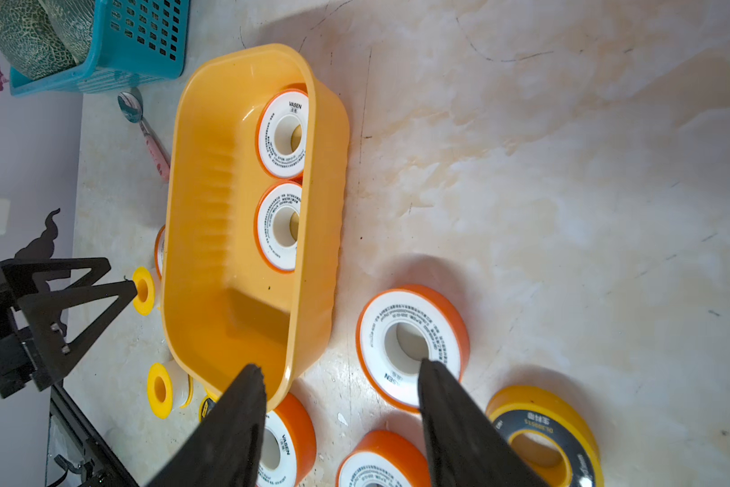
### fingers to the orange-and-white roll at [396, 337] how far
Roughly is fine.
5 inches

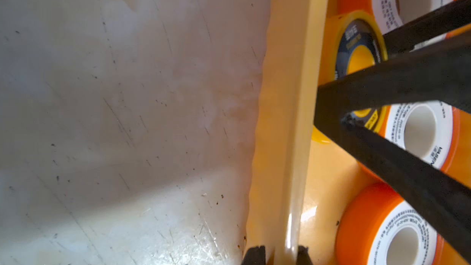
### fingers to the orange-white tape roll at [388, 243] how far
Roughly is fine.
4 inches

